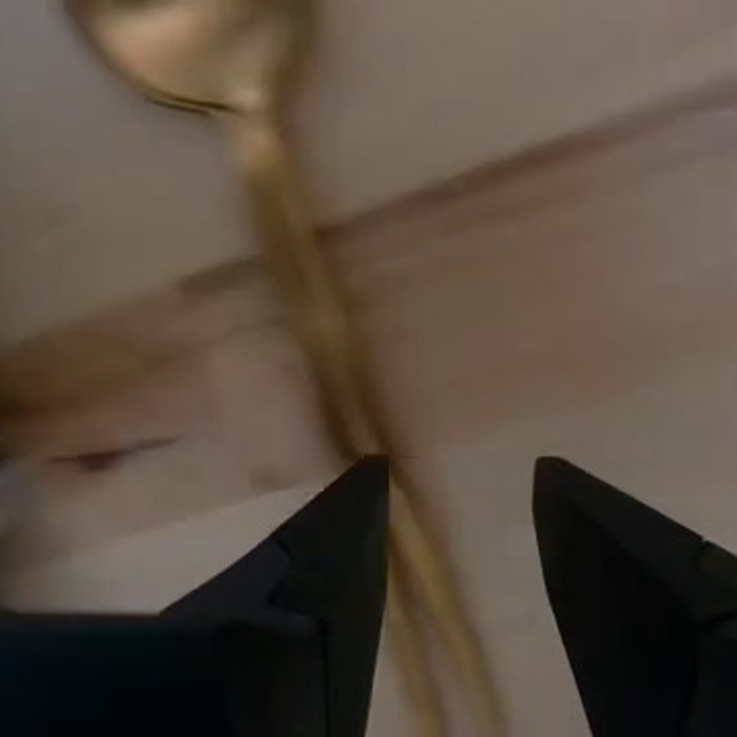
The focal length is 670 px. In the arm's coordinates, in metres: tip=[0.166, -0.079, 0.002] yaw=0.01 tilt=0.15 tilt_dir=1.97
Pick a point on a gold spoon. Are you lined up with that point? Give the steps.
Gold spoon: pixel (203, 52)
Spot straight below the gripper: (468, 454)
Offset right in the image ≈ -0.045 m
Offset up in the image ≈ 0.072 m
Image right, in the arm's axes = (cos(yaw), sin(yaw)) = (cos(0.01), sin(0.01)) = (1.000, 0.010)
Image up, in the arm's axes = (-sin(yaw), cos(yaw)) = (-0.010, 1.000)
Move = offset right × image right + offset up × image up = -0.045 × (1.000, 0.010) + 0.072 × (-0.010, 1.000) = (-0.046, 0.072) m
Target = tip + move = (0.166, -0.079) + (-0.046, 0.072) = (0.120, -0.007) m
Length of the move = √((-0.046)² + 0.072²) = 0.085 m
Lined up (within 0.02 m)? 0.085 ≥ 0.02, so no
